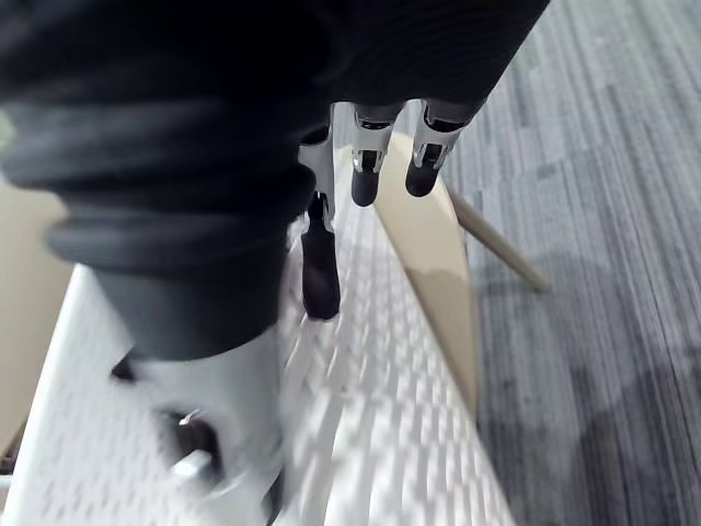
camera to the point at x=547, y=450 distance pls
I need it in centimeters.
48.3 cm
What depth would a depth sensor at the camera report for the point at x=657, y=387 in centimeters?
42.1 cm
Can you tell how far the point at x=581, y=248 is from the camera in centimeters?
53.2 cm
camera to the point at x=609, y=466 distance pls
I need it in centimeters.
43.1 cm
Estimate the camera's range to the point at x=517, y=369. I need it in centimeters.
54.3 cm
What's the depth to the point at x=513, y=139 in centimeters?
68.2 cm
How far would I have to move to get from the point at x=547, y=450 to the point at x=581, y=248 in a straight line in centimeters?
31.6 cm
Estimate the real-world distance between the point at x=517, y=369 and the point at x=689, y=180. I need it in centimeters.
36.4 cm
